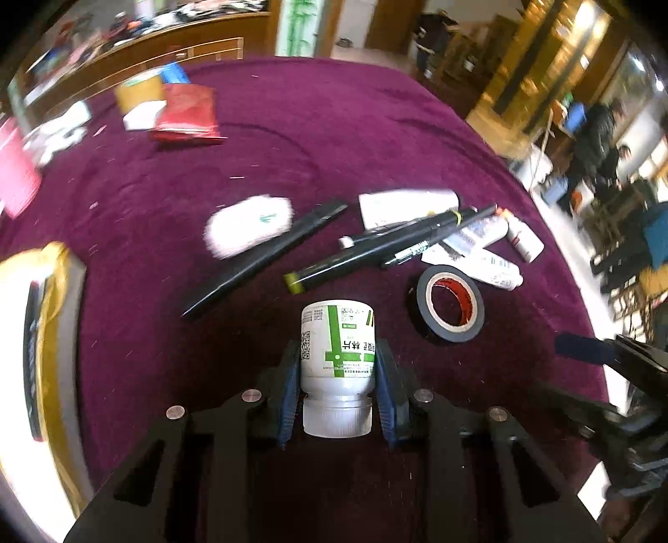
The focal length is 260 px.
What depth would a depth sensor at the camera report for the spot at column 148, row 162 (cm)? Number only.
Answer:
20.1
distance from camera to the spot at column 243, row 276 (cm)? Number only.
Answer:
15.9
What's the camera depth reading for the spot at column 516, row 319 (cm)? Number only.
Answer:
19.9
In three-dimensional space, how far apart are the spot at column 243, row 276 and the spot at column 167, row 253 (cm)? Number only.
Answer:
7.2
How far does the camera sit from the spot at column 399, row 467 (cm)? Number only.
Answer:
13.2
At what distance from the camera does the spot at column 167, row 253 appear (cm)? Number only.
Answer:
16.5
